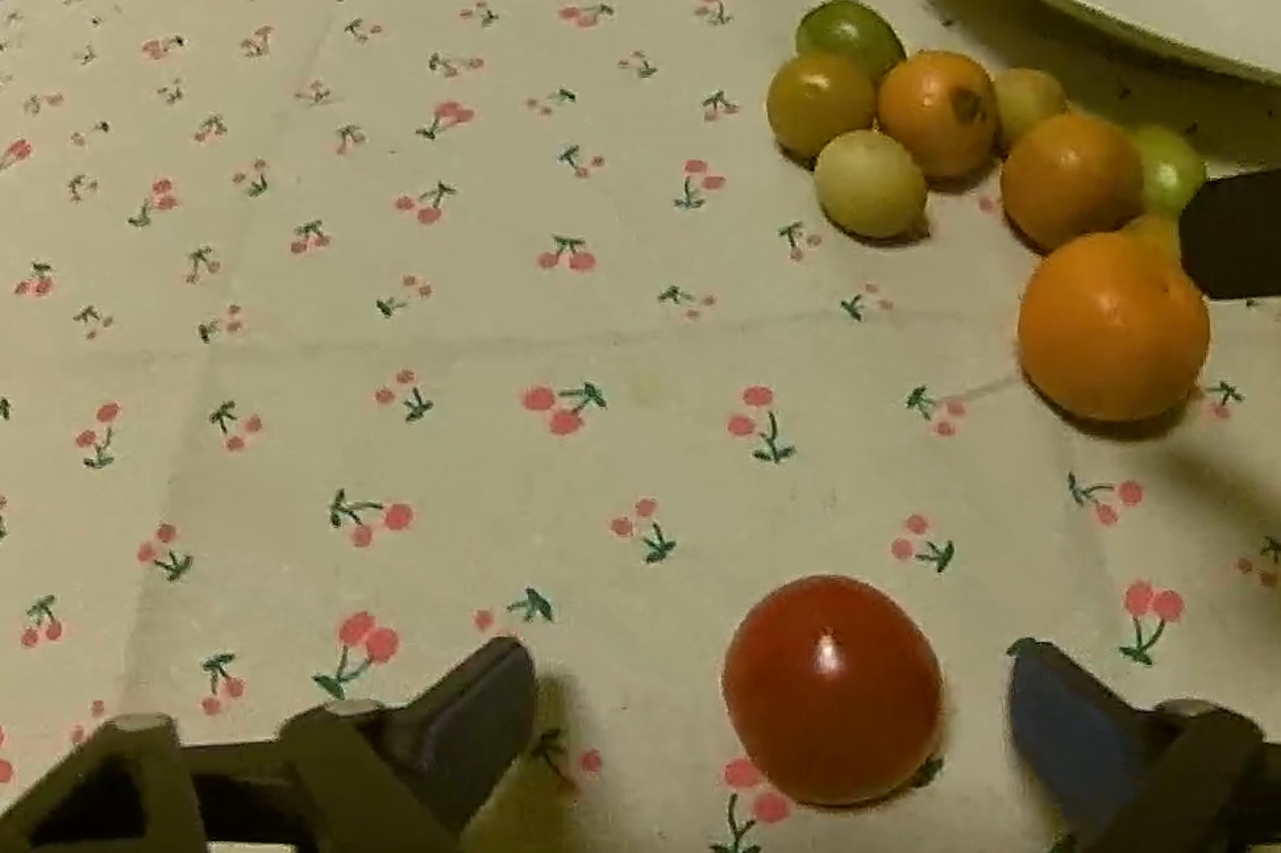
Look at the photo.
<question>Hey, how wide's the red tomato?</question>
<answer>3.1 cm</answer>
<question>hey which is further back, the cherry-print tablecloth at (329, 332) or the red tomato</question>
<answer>The cherry-print tablecloth</answer>
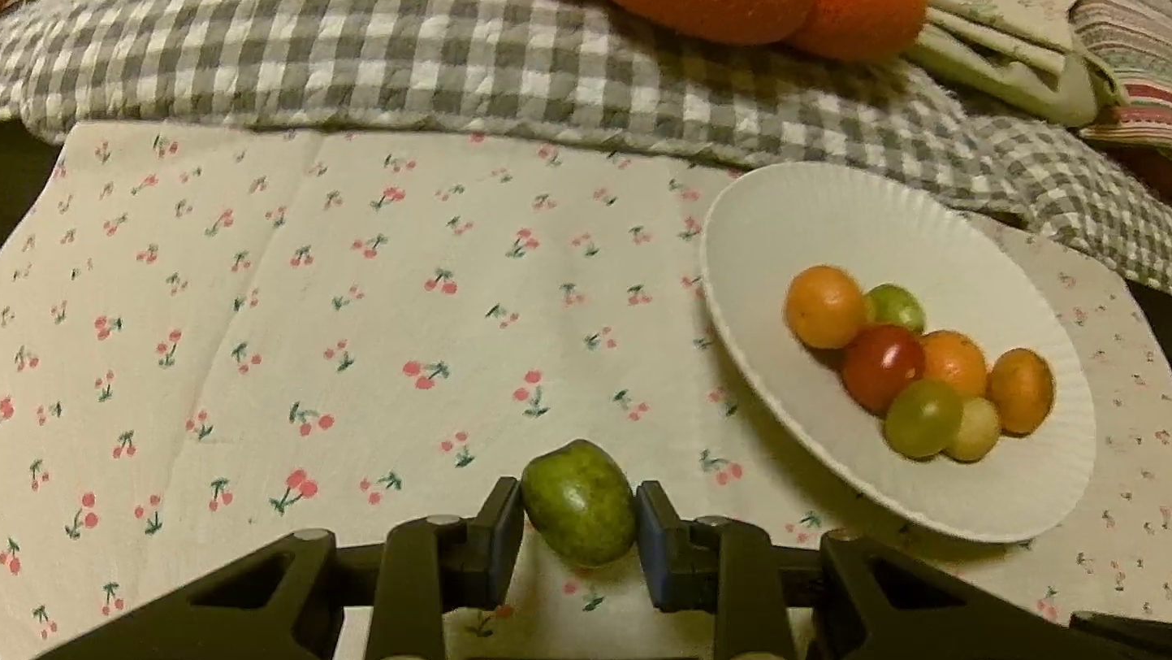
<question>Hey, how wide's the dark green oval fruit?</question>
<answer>2.6 cm</answer>
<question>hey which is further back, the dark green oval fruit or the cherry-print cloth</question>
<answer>The cherry-print cloth</answer>
